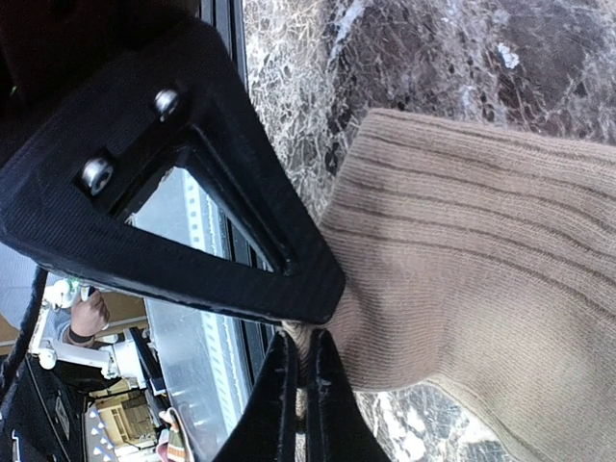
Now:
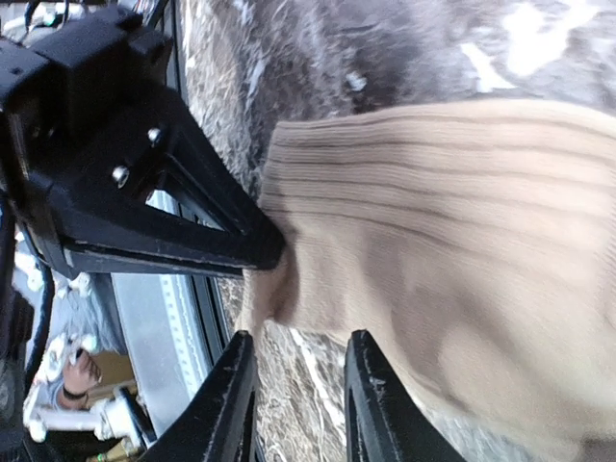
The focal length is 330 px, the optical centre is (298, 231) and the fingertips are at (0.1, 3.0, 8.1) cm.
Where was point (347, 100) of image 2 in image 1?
[493, 76]
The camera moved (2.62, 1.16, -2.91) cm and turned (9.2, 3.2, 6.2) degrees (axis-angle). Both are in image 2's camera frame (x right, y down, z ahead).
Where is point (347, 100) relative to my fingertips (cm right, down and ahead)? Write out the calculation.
Match in image 1: (493, 76)
Lens distortion: too large to triangulate
Depth ≈ 10.9 cm
Right of the camera ≈ 1.7 cm
Down from the camera ≈ -4.6 cm
From the fingertips = (right, down, depth) − fingertips = (1.7, -4.6, 10.9) − (0.1, 3.0, 8.1) = (1.6, -7.6, 2.8) cm
Would the fingertips close on that exact spot? no
